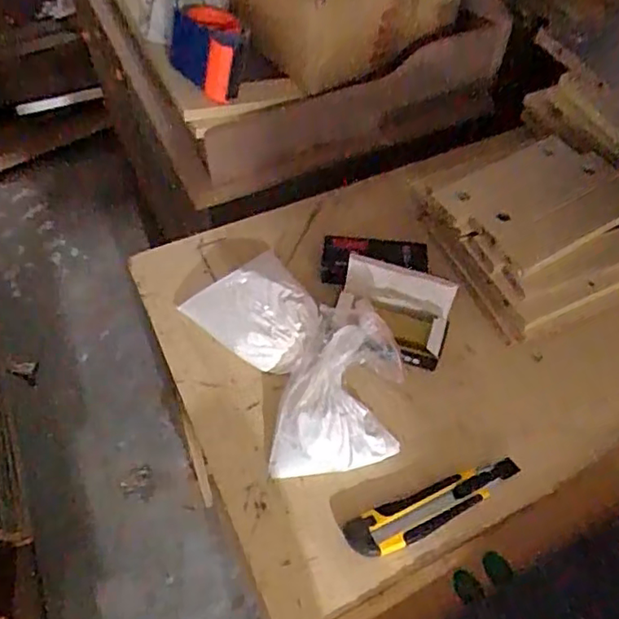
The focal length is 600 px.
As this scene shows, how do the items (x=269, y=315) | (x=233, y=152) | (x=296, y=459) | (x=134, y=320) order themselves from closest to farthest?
(x=296, y=459)
(x=269, y=315)
(x=233, y=152)
(x=134, y=320)

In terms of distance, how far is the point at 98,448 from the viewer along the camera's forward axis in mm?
1508

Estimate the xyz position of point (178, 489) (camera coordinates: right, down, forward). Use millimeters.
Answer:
(-304, 420, 1385)

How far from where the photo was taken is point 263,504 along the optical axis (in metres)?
0.561

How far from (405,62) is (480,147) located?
162 millimetres

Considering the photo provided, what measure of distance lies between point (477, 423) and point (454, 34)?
0.560 metres

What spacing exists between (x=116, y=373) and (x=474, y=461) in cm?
128.4

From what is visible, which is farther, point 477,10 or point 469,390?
point 477,10

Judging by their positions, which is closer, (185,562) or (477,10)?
(477,10)

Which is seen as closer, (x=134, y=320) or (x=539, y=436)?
(x=539, y=436)

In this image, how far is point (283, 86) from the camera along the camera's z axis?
0.916 metres

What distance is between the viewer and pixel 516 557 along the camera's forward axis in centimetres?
53.6

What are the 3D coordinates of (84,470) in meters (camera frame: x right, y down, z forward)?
(-0.556, 0.397, 1.469)

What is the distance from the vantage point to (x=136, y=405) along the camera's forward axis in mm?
1578

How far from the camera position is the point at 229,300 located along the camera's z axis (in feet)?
2.109

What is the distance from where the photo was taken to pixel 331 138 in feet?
2.817

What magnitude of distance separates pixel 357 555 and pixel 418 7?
69.3 centimetres

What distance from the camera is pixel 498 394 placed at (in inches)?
24.71

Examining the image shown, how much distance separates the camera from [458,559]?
53.4 cm

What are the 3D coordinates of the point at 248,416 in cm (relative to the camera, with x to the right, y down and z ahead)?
(-6.4, 11.1, 61.5)

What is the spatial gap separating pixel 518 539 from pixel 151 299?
0.456m

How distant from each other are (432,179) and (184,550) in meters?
0.991

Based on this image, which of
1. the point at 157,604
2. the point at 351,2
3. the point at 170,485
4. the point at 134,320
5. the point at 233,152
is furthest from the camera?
the point at 134,320
